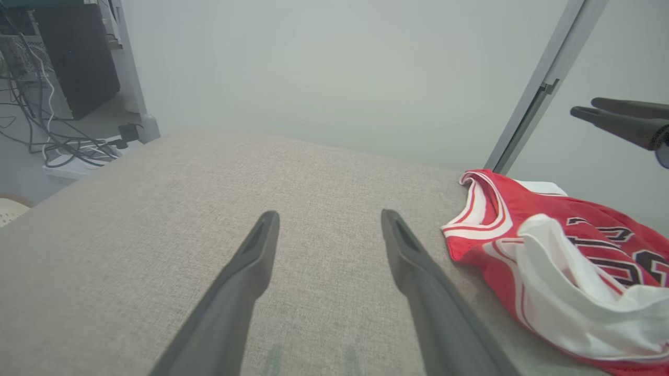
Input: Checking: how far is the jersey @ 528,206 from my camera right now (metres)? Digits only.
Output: 0.311
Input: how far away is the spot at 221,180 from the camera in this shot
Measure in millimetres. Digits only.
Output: 294
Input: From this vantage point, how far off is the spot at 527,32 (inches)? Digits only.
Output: 19.6
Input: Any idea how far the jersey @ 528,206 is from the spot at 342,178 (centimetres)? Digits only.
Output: 23.5
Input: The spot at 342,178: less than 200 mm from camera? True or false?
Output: false
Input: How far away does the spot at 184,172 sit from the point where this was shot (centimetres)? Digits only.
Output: 30.4
